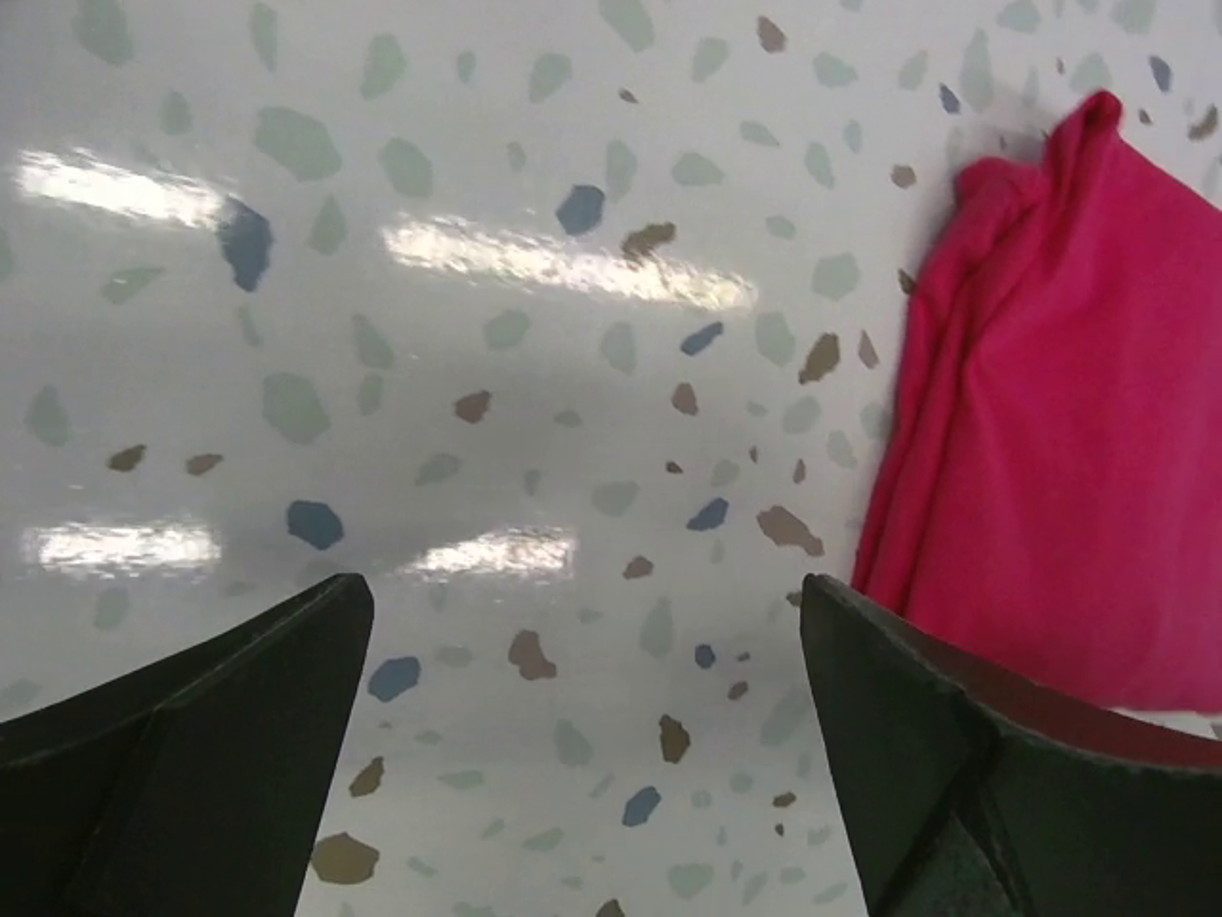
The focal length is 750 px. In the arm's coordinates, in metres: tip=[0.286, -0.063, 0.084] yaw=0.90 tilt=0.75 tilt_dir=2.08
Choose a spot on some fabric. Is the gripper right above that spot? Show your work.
Fabric: at (1041, 533)
Spot straight below the gripper: (504, 508)
Gap right in the picture ≈ 0.183 m
Gap up in the picture ≈ -0.015 m
Picture right, in the arm's axes = (cos(yaw), sin(yaw)) = (cos(0.90), sin(0.90)) = (0.622, 0.783)
Picture up, in the arm's axes = (-sin(yaw), cos(yaw)) = (-0.783, 0.622)
Move = gap right × picture right + gap up × picture up = 0.183 × (0.622, 0.783) + (-0.015) × (-0.783, 0.622) = (0.126, 0.134) m
Goal = tip + move = (0.286, -0.063) + (0.126, 0.134) = (0.412, 0.071) m
Length of the move = √(0.126² + 0.134²) = 0.184 m
Lined up (within 0.02 m)? 0.184 ≥ 0.02, so no
